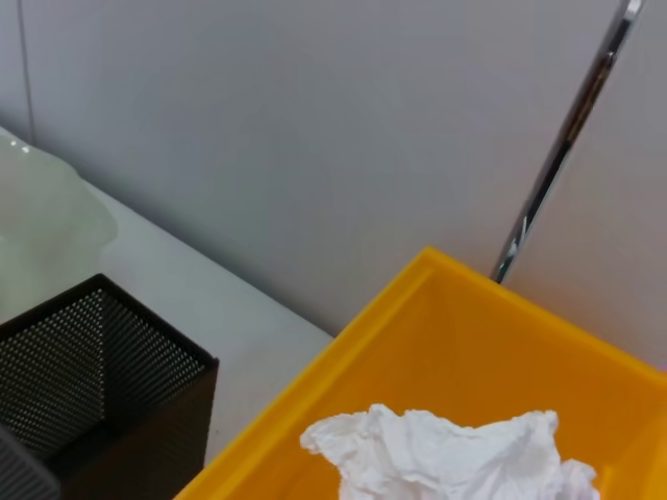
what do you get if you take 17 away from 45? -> taking 17 away from 45 leaves 28.
Where along the depth axis is the point located at 417,333, counting from the camera? A rough figure will do. Answer in a sentence. -> The camera is separated from the point located at 417,333 by 326 mm.
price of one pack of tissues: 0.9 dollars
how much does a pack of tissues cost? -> 0.9 dollars
Does the surface at 548,303 fall at a range of less than 710 mm from the camera? Write 1 for yes and 0 for no. -> 1
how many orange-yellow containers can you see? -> just one
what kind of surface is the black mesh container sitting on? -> it's sitting on a plain white surface next to a pale wall or panel.
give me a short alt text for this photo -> crumpled white tissue in an orange-yellow bin beside a black mesh holder
Depth comparison between the surface at 445,164 and the surface at 68,330: which is farther? Answer in a sentence. -> Measured from the camera, the farther of the surface at 445,164 and the surface at 68,330 is the surface at 445,164.
